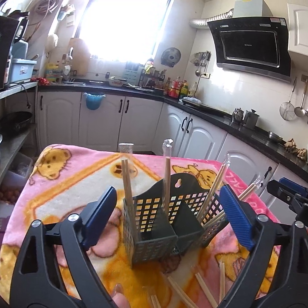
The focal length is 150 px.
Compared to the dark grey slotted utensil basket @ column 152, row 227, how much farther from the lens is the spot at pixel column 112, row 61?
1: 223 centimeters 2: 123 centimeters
2: 123 centimeters
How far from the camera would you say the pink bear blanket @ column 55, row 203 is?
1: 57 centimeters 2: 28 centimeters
2: 28 centimeters
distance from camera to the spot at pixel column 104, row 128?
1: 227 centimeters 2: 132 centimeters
2: 132 centimeters
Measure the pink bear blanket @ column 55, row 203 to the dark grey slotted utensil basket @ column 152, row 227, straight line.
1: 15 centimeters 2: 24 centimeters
2: 24 centimeters
